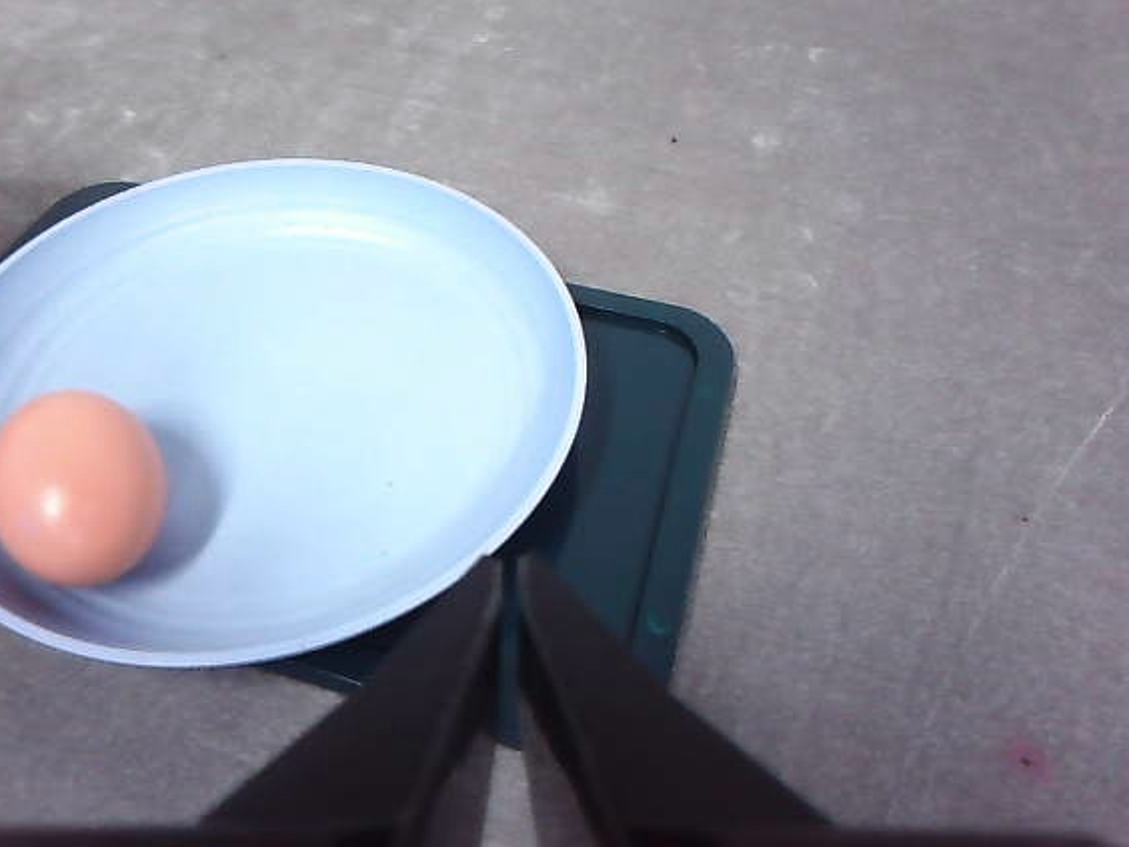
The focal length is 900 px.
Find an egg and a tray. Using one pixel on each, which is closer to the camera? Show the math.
Egg: pixel (77, 481), depth ≈ 23.0 cm
Tray: pixel (615, 525), depth ≈ 26.8 cm
Compare the depths: 23.0 < 26.8
Closer to the camera: egg
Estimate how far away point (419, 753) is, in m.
0.075
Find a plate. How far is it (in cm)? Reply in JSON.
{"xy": [343, 347], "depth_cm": 31.0}
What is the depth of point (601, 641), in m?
0.096
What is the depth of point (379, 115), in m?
0.413
